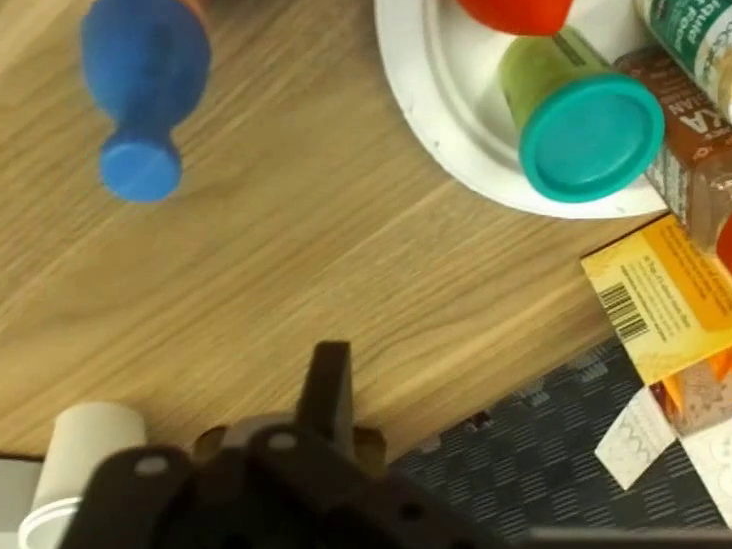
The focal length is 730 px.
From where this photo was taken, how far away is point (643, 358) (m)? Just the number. 0.327
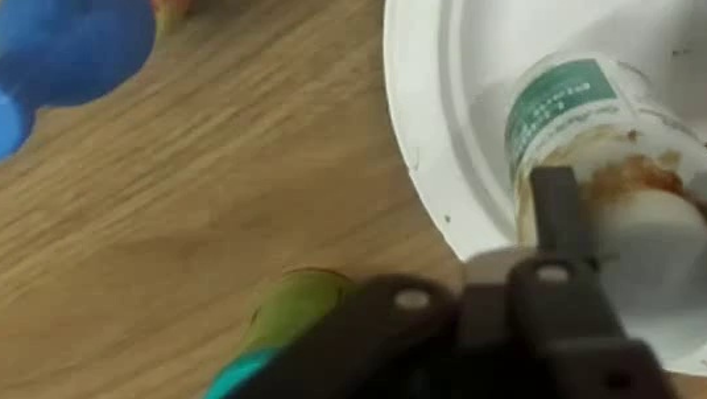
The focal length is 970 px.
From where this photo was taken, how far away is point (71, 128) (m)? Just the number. 0.307
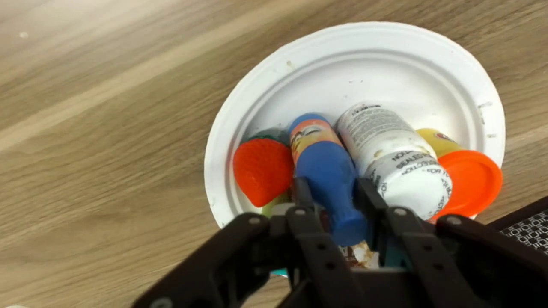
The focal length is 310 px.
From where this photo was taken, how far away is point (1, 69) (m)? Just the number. 0.205
